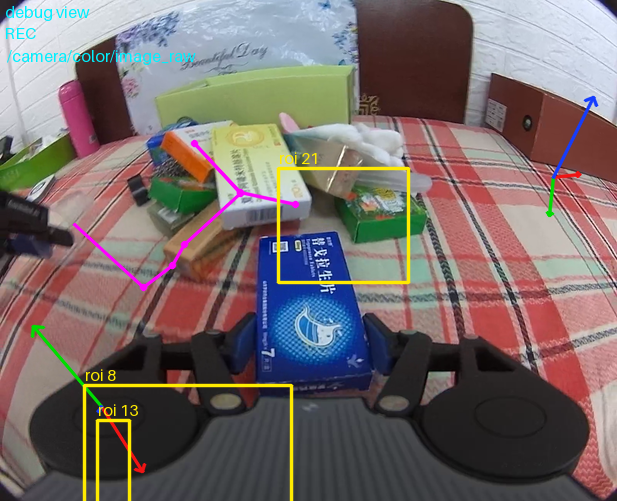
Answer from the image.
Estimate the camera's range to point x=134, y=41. Around 380 millimeters.
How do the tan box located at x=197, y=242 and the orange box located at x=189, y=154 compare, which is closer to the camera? The tan box, by the look of it.
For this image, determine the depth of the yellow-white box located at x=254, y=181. Around 208 millimeters.
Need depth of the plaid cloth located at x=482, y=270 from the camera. I'd estimate 190 millimeters.
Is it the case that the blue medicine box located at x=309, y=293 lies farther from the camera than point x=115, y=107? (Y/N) N.
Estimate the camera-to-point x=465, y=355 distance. The depth is 75 millimeters.
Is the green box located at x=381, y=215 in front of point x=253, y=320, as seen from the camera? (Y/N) N.
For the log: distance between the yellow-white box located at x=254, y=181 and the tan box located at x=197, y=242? ~62 millimeters
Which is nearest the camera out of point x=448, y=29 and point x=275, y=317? I'd say point x=275, y=317.
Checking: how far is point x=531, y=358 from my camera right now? Looks like 130 millimeters.
